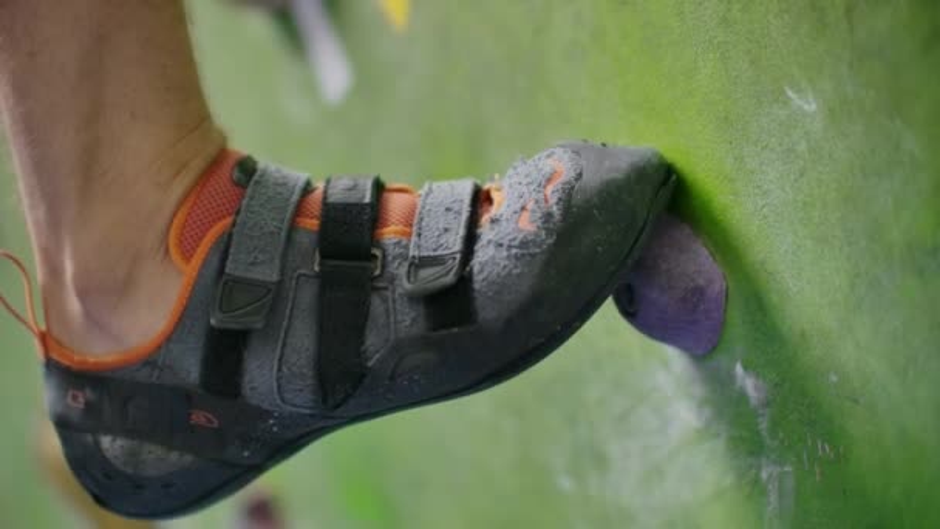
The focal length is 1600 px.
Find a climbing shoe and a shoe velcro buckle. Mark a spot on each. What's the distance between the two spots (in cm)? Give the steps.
Climbing shoe: pixel (340, 314), depth ~ 58.8 cm
Shoe velcro buckle: pixel (257, 248), depth ~ 60.0 cm
Difference across the image ~ 4.1 cm
Depth difference = 60.0 - 58.8 = 1.2 cm
Straight-line distance = sqrt(difference across the image**2 + depth difference**2) = sqrt(4.1**2 + 1.2**2) = 4.3 cm
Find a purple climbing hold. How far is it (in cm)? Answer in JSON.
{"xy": [674, 290], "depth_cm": 60.6}
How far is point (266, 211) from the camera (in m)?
0.61
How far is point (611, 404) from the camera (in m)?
0.71
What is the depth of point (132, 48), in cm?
60.1
